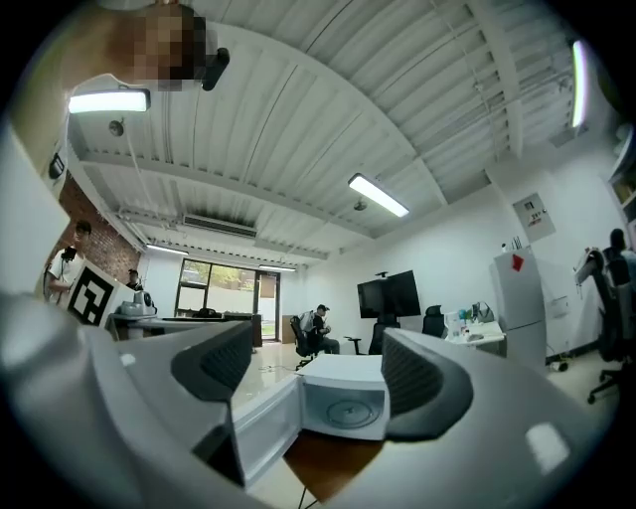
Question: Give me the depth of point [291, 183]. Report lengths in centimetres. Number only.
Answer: 227.1

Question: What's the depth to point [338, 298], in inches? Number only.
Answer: 155.1

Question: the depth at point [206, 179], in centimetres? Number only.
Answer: 183.6

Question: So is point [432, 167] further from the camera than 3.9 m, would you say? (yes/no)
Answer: No

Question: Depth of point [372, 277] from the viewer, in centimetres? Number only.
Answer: 335.0

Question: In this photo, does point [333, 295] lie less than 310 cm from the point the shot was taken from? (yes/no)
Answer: No

